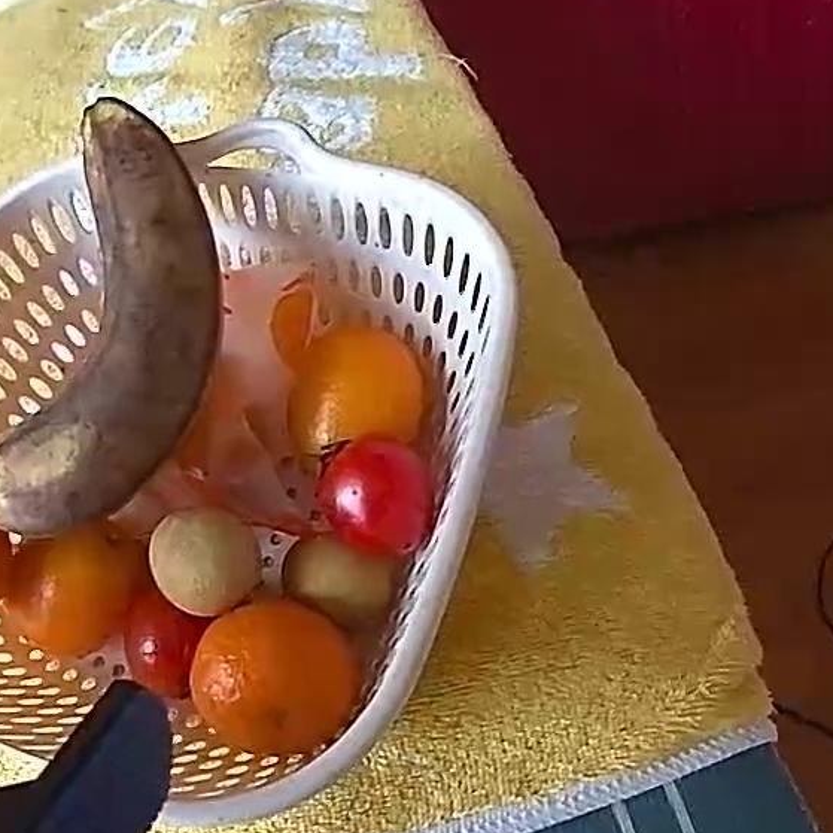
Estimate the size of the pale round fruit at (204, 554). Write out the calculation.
Physical size ≈ 2.6 cm
Endpoints: (204, 507), (204, 616)
Size in pixels = 616 - 507 = 109 px
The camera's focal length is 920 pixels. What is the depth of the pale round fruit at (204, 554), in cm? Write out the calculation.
Distance from the camera = focal length * physical size / size in pixels = 920 * 2.6 / 109 = 21.9 cm
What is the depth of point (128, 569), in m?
0.22
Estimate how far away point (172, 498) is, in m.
0.22
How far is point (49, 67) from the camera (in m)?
0.37
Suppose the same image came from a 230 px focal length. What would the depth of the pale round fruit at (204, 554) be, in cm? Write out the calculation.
Distance from the camera = focal length * physical size / size in pixels = 230 * 2.6 / 109 = 5.5 cm
